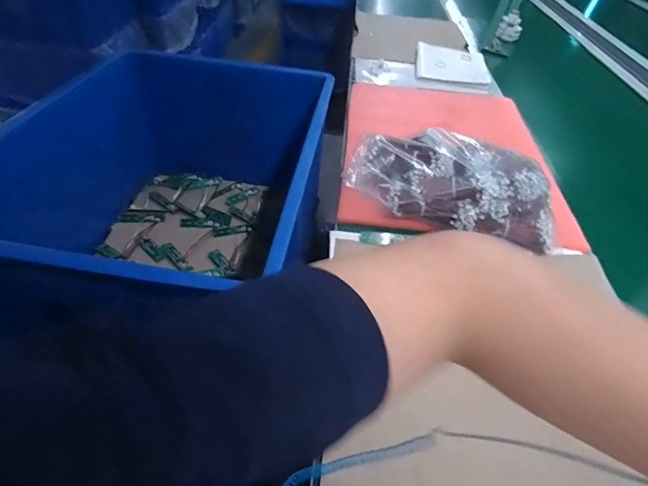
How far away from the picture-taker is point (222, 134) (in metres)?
0.791

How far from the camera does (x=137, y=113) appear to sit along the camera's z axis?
630mm

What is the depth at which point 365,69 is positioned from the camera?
42.58 inches

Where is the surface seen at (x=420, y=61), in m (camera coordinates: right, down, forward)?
(0.276, -0.520, 1.143)

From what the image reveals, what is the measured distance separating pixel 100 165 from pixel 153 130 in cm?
10.4

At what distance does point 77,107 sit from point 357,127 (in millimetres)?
496

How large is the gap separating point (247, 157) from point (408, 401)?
0.624 meters

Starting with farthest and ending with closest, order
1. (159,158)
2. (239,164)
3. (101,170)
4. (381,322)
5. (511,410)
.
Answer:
(239,164), (159,158), (101,170), (511,410), (381,322)

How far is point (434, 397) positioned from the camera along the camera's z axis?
1.334 ft

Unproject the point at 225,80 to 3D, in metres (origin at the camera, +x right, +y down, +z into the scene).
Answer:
(-0.173, -0.286, 0.697)

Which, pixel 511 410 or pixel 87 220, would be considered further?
pixel 87 220

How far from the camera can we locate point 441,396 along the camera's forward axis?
1.328 ft

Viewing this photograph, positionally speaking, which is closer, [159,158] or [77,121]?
[77,121]

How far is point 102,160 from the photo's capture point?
2.141ft

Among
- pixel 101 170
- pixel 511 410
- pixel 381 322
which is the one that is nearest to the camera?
pixel 381 322

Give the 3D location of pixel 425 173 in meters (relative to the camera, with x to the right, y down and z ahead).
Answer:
(0.149, -0.103, 0.592)

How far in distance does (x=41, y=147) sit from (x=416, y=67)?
938mm

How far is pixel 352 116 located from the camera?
0.841 meters

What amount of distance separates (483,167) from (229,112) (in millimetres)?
465

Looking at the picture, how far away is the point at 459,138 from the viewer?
25.49 inches

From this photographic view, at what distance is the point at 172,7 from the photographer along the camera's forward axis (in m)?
1.989

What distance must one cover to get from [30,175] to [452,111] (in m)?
0.842
